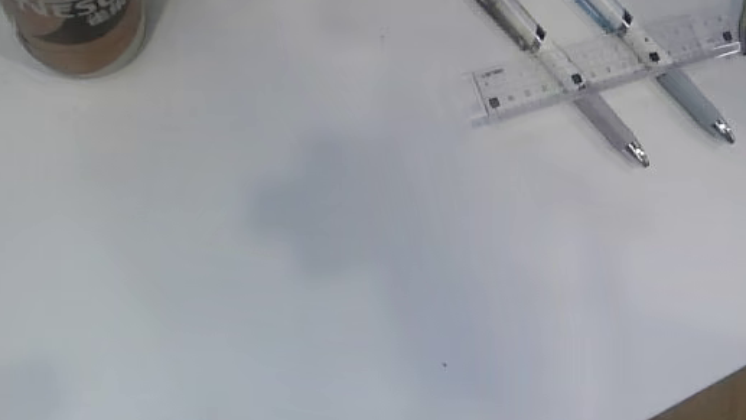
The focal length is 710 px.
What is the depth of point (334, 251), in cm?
34.5
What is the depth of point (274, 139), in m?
0.35
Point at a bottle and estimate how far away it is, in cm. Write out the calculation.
Location: (77, 18)
Edges: (13, 22), (145, 22)
Span in pixels = 145 - 13 = 132 px
Real span ~ 5.4 cm
Distance from the camera = focal length * real span / span in pixels = 710 * 5.4 / 132 = 29.0 cm
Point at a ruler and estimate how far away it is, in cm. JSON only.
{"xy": [510, 90], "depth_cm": 37.5}
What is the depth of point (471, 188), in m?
0.37
